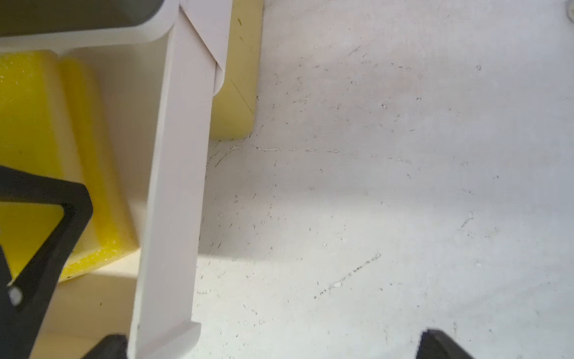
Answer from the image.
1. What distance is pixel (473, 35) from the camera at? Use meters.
I'd say 0.259 m.
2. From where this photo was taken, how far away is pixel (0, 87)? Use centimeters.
Close to 16.8 cm.
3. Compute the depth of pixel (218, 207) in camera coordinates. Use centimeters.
The depth is 26.5 cm.
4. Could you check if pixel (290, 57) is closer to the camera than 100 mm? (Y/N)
N
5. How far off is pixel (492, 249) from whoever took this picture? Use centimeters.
It's about 23.1 cm away.
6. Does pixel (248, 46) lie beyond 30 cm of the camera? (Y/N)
N
